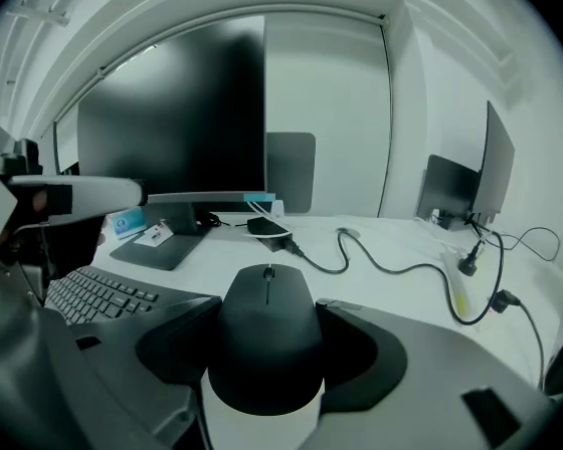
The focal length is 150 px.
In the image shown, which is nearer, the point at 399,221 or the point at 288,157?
the point at 288,157

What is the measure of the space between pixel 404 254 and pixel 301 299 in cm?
32.0

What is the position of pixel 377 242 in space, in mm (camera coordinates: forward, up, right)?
(339, -42, 234)

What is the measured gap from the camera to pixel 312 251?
1.001 feet

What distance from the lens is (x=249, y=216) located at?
47.8 centimetres

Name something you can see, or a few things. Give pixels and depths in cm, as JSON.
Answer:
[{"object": "mouse", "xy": [268, 339], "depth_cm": 7.2}]

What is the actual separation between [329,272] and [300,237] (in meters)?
0.130

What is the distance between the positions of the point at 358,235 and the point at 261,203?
283 millimetres

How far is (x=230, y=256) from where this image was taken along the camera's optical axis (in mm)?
280

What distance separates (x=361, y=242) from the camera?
0.339 meters

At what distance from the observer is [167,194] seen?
221mm

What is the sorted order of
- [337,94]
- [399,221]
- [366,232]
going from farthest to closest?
[337,94]
[399,221]
[366,232]

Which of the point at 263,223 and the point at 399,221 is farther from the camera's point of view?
the point at 399,221

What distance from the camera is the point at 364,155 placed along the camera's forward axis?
63.4 centimetres

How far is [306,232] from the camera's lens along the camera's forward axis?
1.265ft

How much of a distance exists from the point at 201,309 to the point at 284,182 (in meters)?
0.394

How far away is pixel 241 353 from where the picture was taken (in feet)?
0.213

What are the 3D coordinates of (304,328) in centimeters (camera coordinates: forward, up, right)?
(8.5, -6.5, 1.5)
